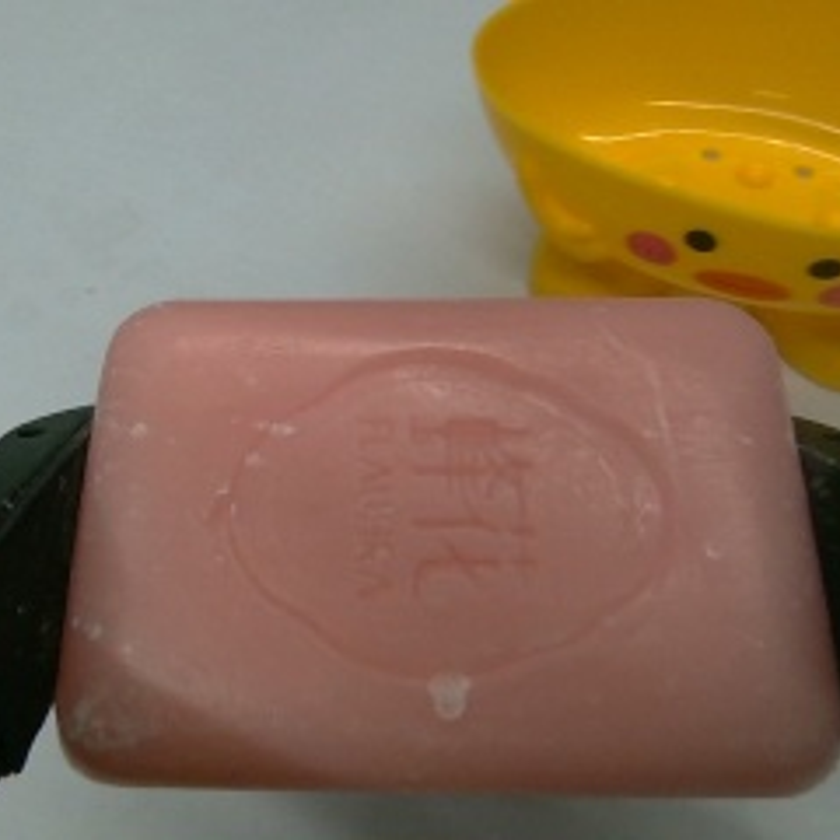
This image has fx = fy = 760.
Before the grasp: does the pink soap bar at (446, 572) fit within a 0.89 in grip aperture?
No.

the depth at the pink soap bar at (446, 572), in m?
About 0.073 m.

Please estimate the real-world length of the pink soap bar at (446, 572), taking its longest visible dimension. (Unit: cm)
I'd guess 7.3 cm.

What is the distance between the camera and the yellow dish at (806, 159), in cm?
Around 16.9 cm.

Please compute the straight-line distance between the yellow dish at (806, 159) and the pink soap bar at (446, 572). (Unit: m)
That's roughly 0.151 m.

